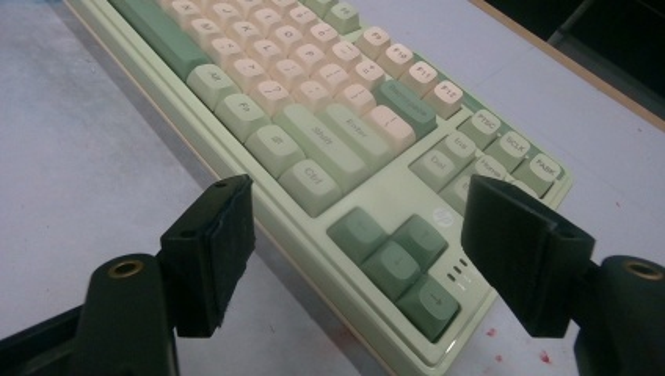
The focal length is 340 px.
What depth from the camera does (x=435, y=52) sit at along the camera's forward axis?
0.982 feet

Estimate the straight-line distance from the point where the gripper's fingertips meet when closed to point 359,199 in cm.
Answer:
3.7

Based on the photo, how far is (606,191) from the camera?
249mm

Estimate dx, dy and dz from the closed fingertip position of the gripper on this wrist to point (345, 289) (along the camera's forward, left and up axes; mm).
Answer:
(14, 4, -31)

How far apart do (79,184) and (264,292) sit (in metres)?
0.091

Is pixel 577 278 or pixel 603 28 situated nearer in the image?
pixel 577 278

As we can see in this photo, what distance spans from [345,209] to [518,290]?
79 mm

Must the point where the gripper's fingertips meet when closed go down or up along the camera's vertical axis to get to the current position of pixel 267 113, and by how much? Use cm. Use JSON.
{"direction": "up", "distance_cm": 4.2}

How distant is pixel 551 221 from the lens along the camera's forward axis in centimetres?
7.0

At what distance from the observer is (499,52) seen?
1.110ft

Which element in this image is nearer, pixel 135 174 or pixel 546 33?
pixel 135 174

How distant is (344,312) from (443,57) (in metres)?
0.251

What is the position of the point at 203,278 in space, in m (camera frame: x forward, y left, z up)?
(0.066, 0.025, -0.018)

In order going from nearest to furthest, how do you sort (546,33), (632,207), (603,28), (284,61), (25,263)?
(25,263) → (284,61) → (632,207) → (603,28) → (546,33)

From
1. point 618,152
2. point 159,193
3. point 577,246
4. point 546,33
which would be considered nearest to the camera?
point 577,246

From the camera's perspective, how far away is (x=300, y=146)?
0.156m

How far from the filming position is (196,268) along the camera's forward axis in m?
0.066

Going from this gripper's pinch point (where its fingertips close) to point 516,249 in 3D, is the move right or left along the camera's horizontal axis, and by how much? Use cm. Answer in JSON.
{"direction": "right", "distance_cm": 3.4}

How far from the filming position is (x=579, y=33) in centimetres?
132.2

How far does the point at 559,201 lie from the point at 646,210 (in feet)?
0.434

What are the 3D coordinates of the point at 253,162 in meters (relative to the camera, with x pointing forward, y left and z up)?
(0.148, 0.034, 0.011)

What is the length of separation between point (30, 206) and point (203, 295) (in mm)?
114

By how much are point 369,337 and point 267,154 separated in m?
0.084

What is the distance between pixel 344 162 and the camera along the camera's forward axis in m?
0.151

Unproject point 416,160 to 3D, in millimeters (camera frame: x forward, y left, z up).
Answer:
(170, -42, 14)

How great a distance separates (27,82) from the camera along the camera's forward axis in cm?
16.5

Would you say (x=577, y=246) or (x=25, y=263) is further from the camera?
(x=25, y=263)
